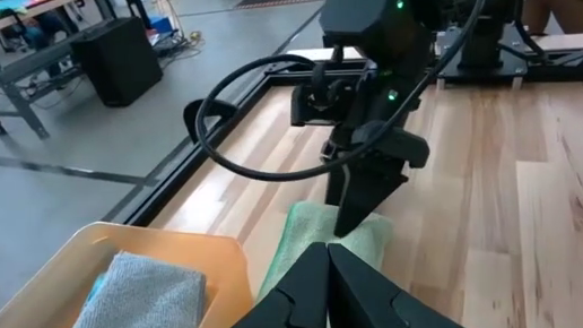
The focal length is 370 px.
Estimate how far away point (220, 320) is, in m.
0.283
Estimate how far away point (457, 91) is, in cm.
56.3
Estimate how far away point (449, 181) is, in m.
0.412
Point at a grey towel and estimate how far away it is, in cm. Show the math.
Position in the image: (146, 301)
Edges: (95, 292), (203, 292)
Apparent span = 203 - 95 = 108 px
True span ≈ 8.5 cm
Depth = focal length * true span / apparent span = 370 * 8.5 / 108 = 29.1 cm
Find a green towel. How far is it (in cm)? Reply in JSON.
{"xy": [312, 217], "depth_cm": 33.9}
